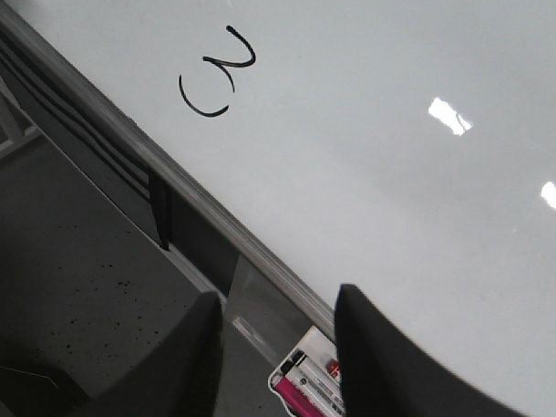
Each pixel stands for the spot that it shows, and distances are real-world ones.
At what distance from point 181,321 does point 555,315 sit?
0.267m

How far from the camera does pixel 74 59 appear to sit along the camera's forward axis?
404 mm

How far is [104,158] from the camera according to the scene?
62.2cm

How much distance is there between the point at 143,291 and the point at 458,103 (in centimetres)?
106.8

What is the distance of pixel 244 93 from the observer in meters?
0.336

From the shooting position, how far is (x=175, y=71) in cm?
35.8

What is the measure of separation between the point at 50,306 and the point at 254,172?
101.5 cm

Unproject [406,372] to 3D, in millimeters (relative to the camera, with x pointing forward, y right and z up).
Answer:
(76, 22, -27)

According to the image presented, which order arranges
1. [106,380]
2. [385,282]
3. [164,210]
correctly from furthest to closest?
[106,380]
[164,210]
[385,282]

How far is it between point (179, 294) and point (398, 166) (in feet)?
3.268

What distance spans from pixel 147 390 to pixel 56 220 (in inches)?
51.66

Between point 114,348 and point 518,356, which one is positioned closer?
point 518,356

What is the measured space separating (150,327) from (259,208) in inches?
35.79

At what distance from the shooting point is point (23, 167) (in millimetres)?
1291

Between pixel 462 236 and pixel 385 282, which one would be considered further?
pixel 385 282

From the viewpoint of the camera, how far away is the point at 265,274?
35.9cm

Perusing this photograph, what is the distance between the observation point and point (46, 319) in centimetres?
113.6

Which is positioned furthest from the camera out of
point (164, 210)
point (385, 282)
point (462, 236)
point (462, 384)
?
point (164, 210)

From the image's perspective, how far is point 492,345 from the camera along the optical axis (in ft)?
0.983

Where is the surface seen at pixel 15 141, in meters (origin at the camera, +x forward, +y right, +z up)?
(1.235, -0.716, 0.182)

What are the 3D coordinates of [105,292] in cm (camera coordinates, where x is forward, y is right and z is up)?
(118.0, -45.0, -21.8)

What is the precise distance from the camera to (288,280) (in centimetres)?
35.4
